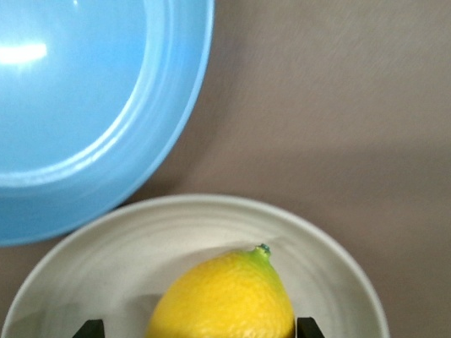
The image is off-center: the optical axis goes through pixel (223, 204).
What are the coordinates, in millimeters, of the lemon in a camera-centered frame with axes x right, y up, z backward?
(-1, -51, -125)
